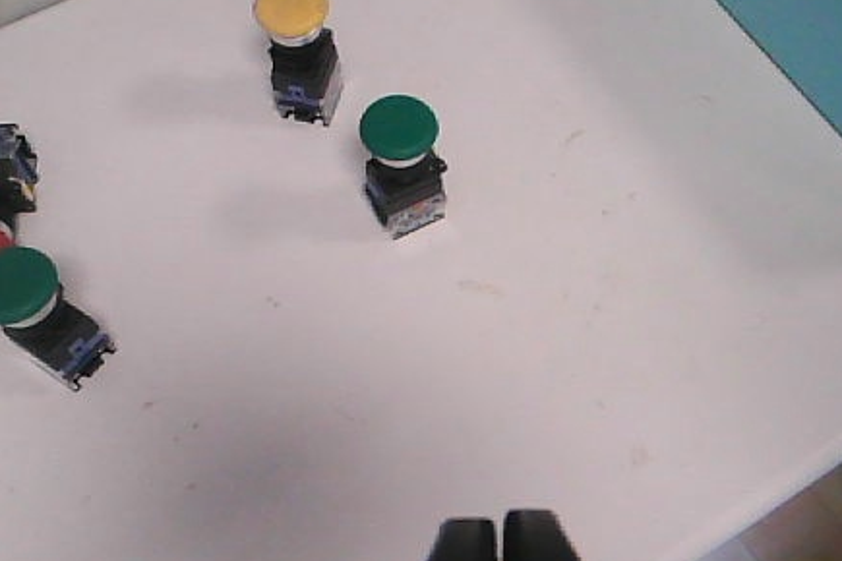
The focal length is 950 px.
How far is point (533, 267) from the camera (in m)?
0.512
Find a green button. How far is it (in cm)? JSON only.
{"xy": [14, 283], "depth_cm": 41.4}
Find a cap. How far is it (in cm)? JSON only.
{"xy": [289, 8], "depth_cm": 48.4}
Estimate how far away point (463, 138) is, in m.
0.546
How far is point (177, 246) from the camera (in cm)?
51.1
